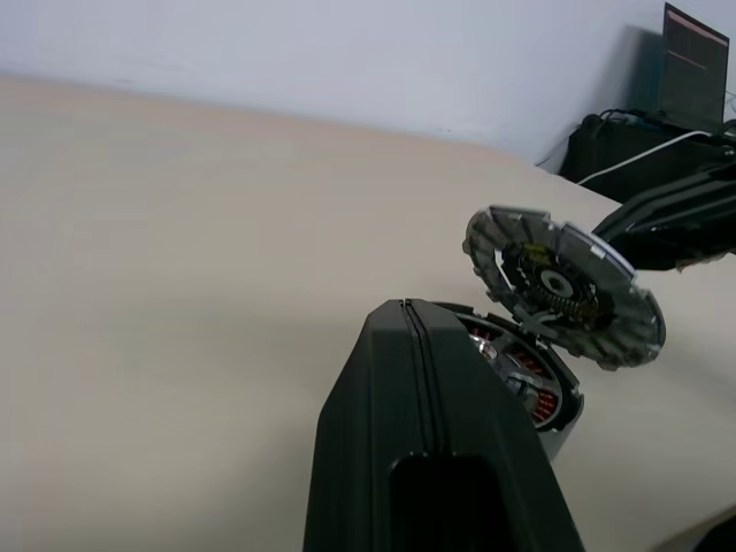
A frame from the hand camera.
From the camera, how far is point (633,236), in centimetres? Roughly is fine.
It's roughly 17 cm from the lens.
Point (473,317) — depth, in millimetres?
Point (473,317) sits about 188 mm away.
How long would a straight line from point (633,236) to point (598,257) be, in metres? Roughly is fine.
Close to 0.05 m.
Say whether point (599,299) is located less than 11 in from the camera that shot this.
yep
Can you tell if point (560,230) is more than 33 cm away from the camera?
nope
